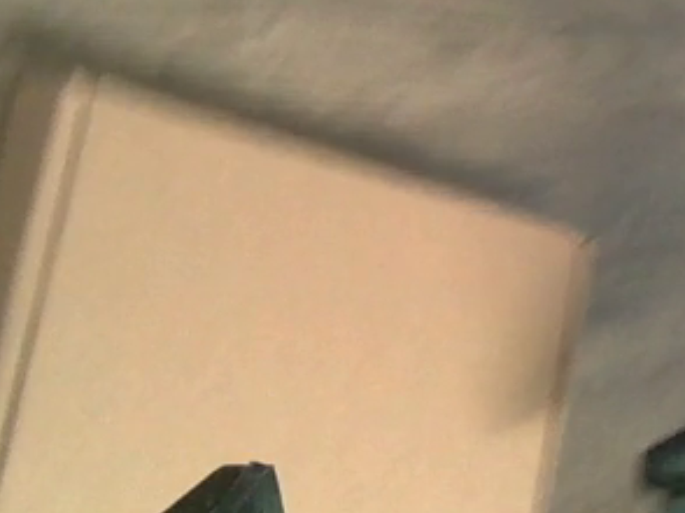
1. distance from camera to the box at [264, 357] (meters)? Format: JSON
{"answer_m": 0.248}
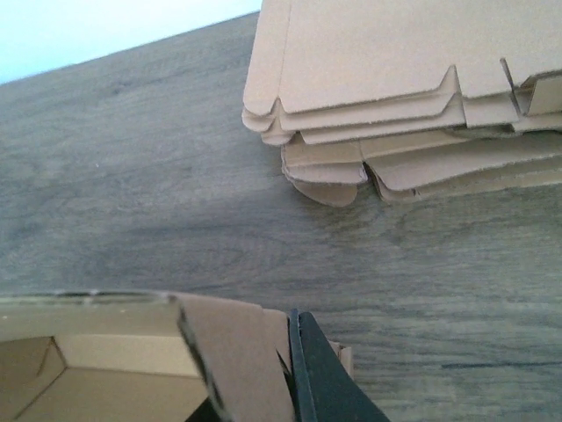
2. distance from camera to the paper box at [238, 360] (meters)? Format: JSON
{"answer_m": 0.062}
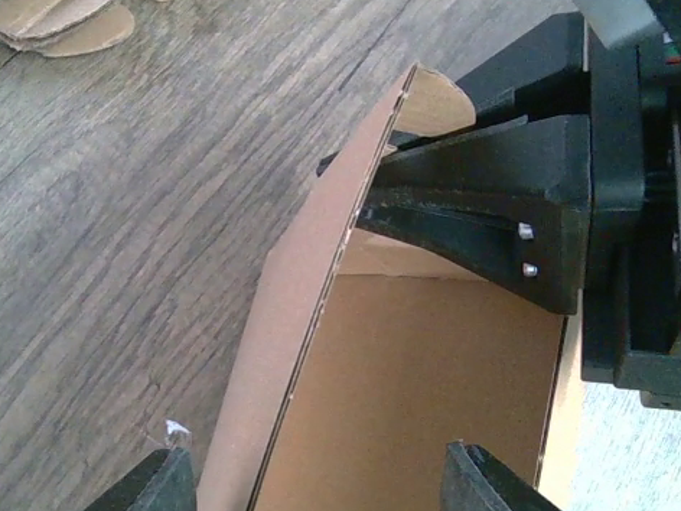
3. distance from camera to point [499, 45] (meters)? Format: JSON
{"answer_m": 0.328}
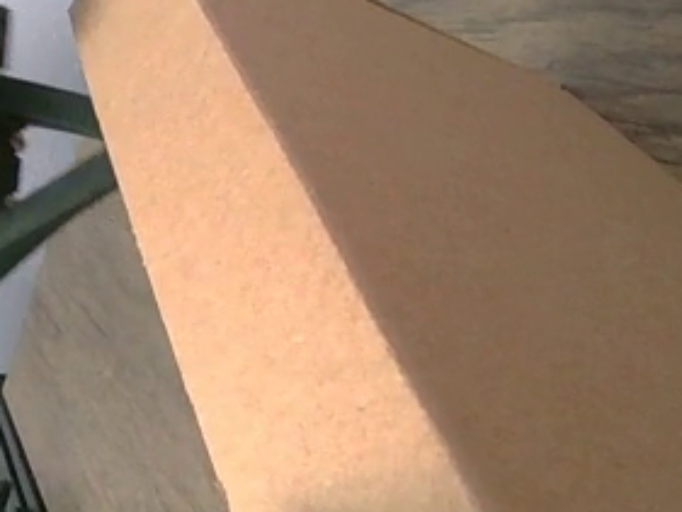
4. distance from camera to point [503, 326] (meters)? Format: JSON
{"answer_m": 0.113}
